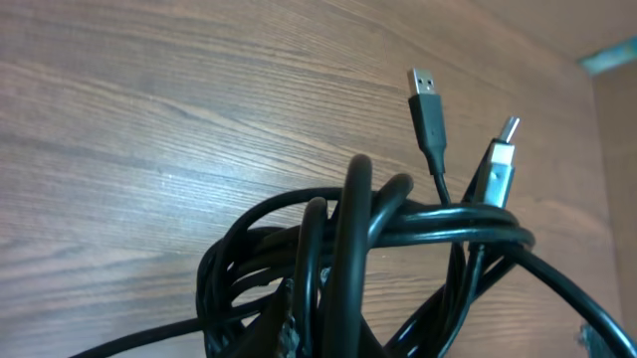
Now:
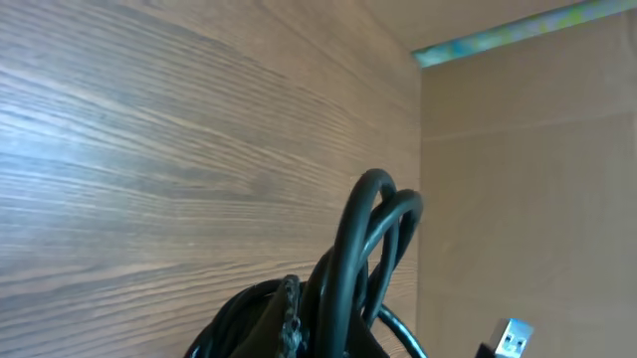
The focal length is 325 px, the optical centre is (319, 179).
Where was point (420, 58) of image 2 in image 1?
[589, 64]
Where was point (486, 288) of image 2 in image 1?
out of view
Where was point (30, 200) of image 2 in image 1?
[285, 216]
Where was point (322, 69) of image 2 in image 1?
[481, 94]
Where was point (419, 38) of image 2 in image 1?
[586, 44]
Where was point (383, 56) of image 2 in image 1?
[543, 71]
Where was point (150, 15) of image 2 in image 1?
[345, 76]
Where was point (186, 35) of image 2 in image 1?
[369, 86]
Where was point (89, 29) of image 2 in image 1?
[310, 94]
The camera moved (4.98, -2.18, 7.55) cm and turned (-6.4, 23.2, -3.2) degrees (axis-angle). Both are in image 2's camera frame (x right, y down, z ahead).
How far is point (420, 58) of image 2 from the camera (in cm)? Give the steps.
Match in image 1: (589, 64)
Lens distortion: small
Corrected for the turn = (589, 64) rotated by (6.4, -23.2, 3.2) degrees = (427, 59)
Parallax in x = 427 − 420 = 7 px, too small to triangulate
Depth by eye ≈ 88.0 cm
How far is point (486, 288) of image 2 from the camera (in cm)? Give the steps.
Match in image 1: out of view, so can't triangulate
Depth by eye ≈ 71.8 cm
